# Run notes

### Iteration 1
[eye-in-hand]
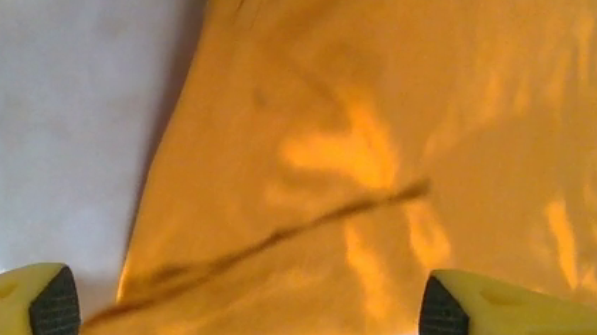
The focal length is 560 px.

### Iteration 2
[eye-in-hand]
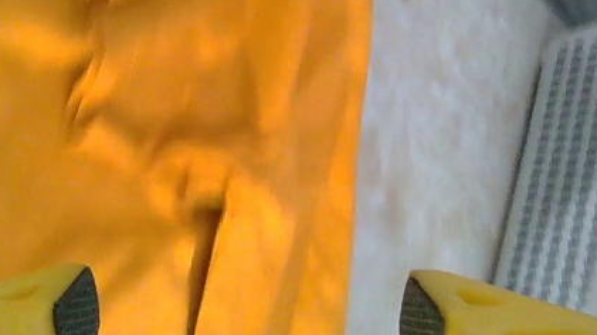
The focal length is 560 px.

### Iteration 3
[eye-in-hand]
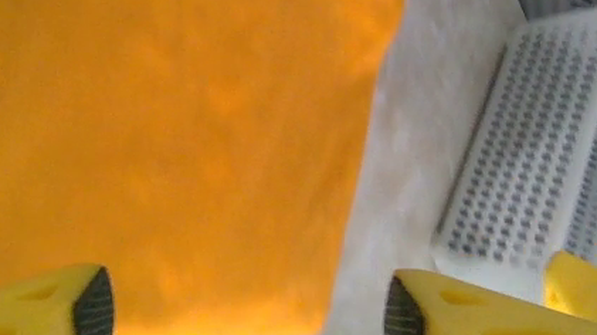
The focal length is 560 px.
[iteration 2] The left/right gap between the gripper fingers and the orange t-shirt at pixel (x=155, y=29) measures 3.6 centimetres to the left.
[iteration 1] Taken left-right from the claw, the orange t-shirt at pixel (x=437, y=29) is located 7.2 centimetres to the right.
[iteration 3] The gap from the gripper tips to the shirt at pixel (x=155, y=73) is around 12.2 centimetres.
